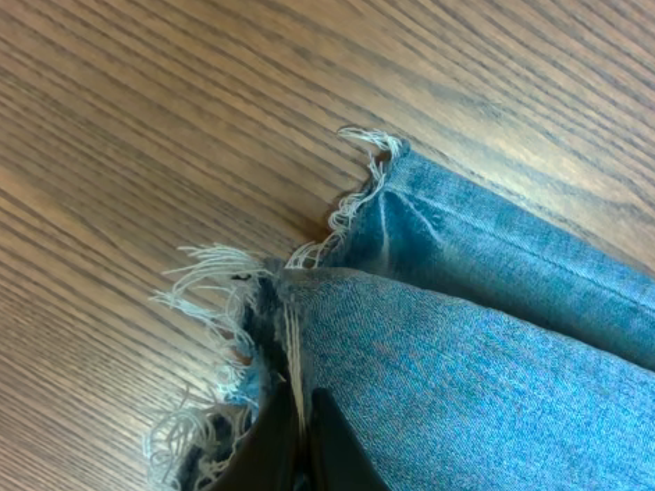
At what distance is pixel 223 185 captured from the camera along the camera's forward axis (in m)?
0.173

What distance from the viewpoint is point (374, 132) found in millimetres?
170

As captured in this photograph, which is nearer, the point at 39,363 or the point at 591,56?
the point at 591,56

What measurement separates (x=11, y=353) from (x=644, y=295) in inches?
10.33

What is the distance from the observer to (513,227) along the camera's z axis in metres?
0.177

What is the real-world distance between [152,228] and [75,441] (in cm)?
10.6

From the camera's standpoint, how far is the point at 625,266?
182 millimetres

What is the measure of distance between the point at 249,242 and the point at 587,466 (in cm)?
17.2

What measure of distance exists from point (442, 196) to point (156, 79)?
0.116 meters

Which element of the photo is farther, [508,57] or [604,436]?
[604,436]

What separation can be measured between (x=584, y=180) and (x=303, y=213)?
0.107 m

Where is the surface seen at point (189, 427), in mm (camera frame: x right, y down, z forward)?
(-61, 80, 195)

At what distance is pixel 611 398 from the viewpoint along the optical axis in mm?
189

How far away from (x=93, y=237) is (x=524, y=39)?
0.179 m

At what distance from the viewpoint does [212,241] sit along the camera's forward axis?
0.178m

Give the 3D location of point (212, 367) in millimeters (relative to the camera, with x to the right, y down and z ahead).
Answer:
(-49, 52, 189)

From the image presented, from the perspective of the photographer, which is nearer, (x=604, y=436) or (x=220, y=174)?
(x=220, y=174)

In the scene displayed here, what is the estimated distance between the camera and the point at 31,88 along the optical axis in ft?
0.537

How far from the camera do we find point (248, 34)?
162 mm

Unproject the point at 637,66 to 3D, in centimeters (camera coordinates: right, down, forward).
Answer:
(11.1, -6.5, 16.7)

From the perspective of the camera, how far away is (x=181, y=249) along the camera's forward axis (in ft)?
0.584
